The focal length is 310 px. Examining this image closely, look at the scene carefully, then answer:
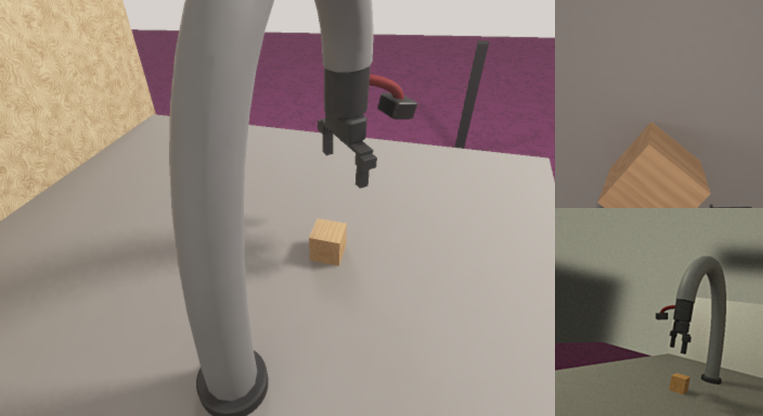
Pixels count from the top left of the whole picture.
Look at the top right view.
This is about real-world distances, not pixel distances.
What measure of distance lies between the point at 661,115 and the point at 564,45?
8.7cm

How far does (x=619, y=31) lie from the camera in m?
0.225

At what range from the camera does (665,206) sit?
19.9 cm

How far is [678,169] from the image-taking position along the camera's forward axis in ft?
0.635

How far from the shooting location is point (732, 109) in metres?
0.237

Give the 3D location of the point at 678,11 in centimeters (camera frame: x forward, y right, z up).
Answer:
(22.2, 1.4, 6.5)

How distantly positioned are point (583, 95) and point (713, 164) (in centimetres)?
11.4

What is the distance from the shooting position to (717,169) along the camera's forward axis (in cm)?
24.8

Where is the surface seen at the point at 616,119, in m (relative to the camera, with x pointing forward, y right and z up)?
(0.239, -0.032, -0.012)

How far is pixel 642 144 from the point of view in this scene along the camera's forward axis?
0.207 m

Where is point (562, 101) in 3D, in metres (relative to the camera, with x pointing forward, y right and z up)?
(0.236, -0.073, 0.002)

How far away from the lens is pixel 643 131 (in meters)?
0.235

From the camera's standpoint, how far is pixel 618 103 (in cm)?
23.7

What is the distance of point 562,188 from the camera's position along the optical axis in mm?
252

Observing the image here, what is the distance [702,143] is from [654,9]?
0.351 ft
